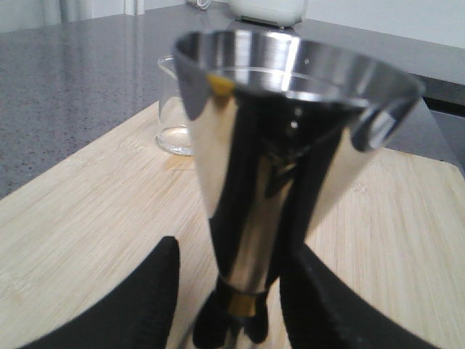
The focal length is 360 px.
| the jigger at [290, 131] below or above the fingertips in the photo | Above. |
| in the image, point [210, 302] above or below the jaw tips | Below. |
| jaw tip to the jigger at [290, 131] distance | 72 millimetres. |
